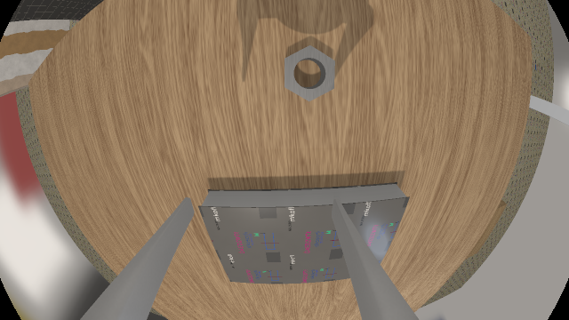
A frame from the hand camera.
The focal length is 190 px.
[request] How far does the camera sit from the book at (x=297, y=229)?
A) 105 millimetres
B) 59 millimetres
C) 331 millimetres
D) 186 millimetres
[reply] D) 186 millimetres
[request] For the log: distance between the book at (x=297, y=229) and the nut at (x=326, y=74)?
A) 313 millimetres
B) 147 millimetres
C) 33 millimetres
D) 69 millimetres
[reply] B) 147 millimetres
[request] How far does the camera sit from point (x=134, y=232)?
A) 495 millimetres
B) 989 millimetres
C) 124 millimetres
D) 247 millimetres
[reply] D) 247 millimetres
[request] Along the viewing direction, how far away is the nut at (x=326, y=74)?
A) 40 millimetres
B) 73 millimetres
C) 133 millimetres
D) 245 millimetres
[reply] C) 133 millimetres
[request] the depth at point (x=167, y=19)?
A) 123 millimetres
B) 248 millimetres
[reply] A) 123 millimetres
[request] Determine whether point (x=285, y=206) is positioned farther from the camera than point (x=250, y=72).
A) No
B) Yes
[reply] B) Yes
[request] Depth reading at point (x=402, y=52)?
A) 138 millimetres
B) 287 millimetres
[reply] A) 138 millimetres
